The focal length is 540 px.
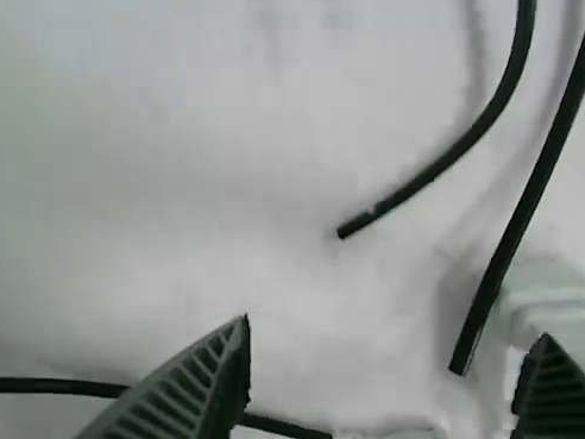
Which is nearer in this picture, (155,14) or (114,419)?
(114,419)

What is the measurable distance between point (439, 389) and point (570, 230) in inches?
2.55

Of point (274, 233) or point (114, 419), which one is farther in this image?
point (274, 233)

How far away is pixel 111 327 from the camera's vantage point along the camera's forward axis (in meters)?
0.170

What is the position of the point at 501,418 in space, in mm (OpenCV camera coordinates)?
(70, 67, 184)

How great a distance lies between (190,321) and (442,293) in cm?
7.9

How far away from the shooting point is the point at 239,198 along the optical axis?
0.155 metres

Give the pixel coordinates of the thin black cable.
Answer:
(543, 156)

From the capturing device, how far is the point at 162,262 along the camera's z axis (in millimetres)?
162

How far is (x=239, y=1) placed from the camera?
0.136 meters

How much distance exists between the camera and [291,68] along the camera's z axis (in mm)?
142

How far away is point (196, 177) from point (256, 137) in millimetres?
20

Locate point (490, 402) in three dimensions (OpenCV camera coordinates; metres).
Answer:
(0.066, 0.062, 0.183)

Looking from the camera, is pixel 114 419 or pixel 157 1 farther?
pixel 157 1

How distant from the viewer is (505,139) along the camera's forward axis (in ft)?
0.502

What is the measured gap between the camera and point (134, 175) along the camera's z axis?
0.494 feet

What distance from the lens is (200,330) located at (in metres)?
0.170

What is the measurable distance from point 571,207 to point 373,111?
65 millimetres
